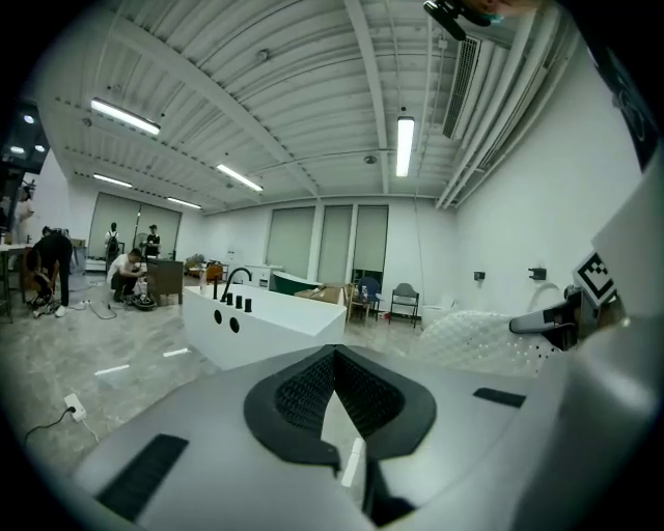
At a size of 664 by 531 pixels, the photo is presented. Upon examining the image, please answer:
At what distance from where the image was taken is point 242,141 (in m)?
2.071

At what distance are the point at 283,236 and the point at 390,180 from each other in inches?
125.57

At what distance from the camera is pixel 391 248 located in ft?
11.198

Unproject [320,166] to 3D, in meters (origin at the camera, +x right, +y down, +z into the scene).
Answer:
(-0.226, -2.062, 2.858)

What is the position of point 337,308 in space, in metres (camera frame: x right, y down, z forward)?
(0.057, 0.360, 1.349)

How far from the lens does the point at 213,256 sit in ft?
17.457

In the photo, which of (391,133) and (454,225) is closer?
(391,133)

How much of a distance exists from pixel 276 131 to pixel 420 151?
231.3 centimetres

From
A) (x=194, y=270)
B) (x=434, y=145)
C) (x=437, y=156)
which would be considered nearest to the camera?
(x=434, y=145)

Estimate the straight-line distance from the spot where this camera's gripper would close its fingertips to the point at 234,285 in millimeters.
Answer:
2089

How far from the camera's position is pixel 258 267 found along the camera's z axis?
3.917 metres

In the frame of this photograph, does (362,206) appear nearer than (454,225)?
No

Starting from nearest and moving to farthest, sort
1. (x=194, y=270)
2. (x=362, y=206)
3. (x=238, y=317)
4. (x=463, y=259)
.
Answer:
1. (x=238, y=317)
2. (x=463, y=259)
3. (x=362, y=206)
4. (x=194, y=270)

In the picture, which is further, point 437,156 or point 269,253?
point 269,253

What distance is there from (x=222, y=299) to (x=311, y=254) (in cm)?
308.2

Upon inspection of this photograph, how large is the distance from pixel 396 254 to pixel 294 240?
9.022 feet

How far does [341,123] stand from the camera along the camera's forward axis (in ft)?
5.771

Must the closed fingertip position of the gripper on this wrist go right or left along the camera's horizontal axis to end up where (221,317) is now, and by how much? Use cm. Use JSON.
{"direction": "left", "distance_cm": 81.0}

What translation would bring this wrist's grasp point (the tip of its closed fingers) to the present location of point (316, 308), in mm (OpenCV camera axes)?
(-127, 289, 1171)

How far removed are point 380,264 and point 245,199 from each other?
15.361 feet

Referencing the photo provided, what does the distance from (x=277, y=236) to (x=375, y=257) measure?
9.442ft

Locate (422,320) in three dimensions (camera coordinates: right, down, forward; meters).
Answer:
(1.624, 0.948, 2.475)

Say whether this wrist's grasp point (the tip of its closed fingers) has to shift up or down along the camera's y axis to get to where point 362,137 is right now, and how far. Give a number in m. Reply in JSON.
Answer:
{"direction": "up", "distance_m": 2.057}

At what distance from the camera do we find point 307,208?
4.250 meters

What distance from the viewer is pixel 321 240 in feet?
13.479

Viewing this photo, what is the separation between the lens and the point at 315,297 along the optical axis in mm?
2352

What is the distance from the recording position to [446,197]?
8.805ft
